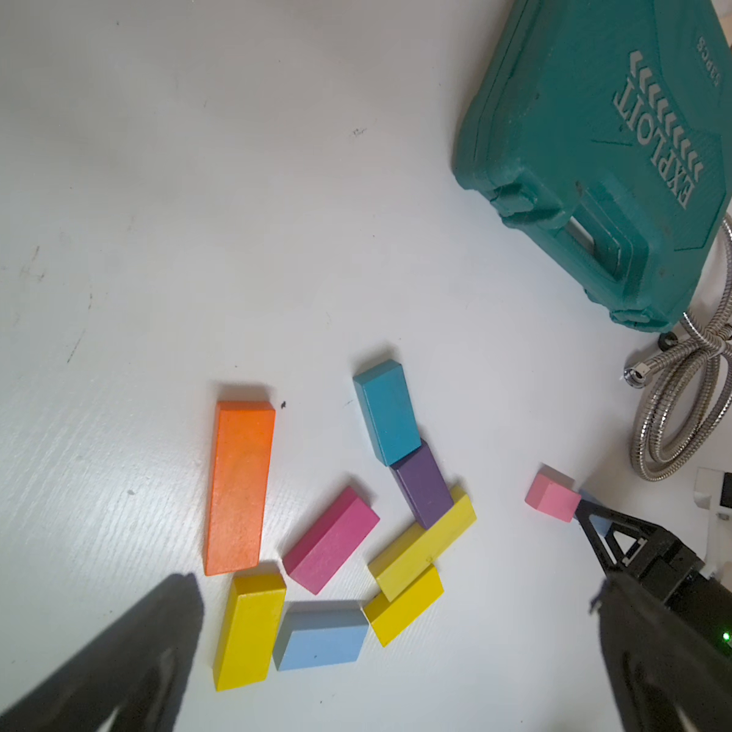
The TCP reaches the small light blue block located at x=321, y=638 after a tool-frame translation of 5.2 centimeters to the left, 18.8 centimeters down and 10.4 centimeters forward.
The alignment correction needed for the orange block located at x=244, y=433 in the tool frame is 8.2 centimeters to the left and 3.9 centimeters down.
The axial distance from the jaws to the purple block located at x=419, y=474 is 16.2 centimeters.
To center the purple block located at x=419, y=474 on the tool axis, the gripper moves 1.4 centimeters to the right and 10.6 centimeters down.
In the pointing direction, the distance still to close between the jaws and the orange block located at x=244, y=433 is 11.4 centimeters.
